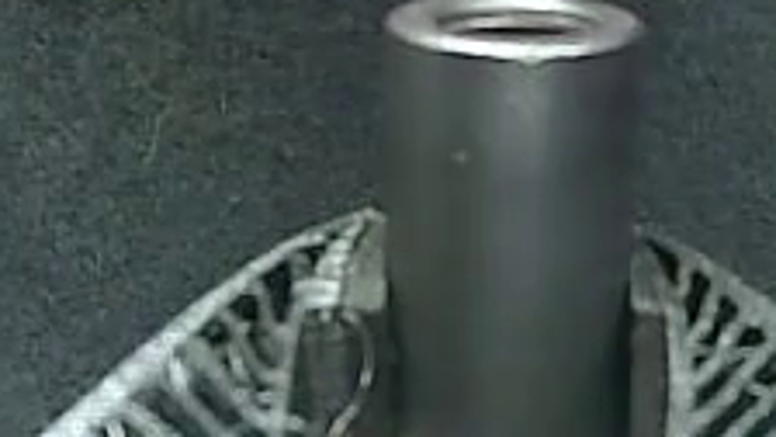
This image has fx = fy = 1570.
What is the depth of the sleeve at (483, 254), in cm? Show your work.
Real span ~ 1.9 cm
Edge pixels: (385, 253), (631, 257)
Apparent span = sqrt((631 - 385)**2 + (257 - 253)**2) = 246 px
Distance from the camera = focal length * real span / apparent span = 1570 * 1.9 / 246 = 12.1 cm
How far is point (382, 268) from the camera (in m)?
0.124
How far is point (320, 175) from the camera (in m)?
0.257
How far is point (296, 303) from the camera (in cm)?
12.0
